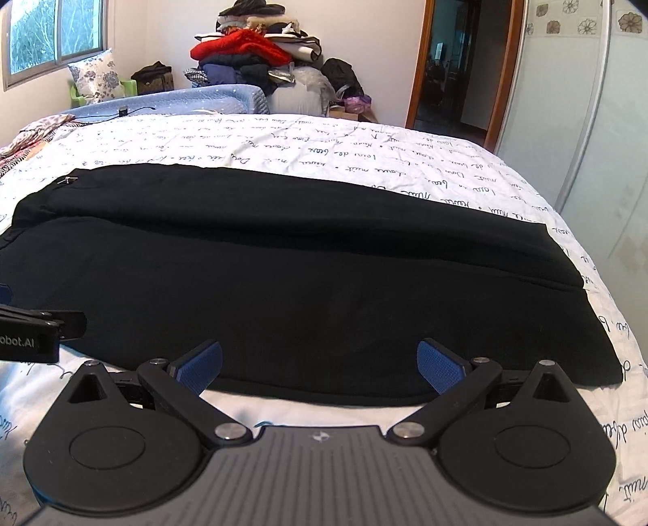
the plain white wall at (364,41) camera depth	1908 mm.
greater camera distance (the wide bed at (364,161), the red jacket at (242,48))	The red jacket.
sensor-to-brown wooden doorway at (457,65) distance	3010 mm.
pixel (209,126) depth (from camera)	603 mm.
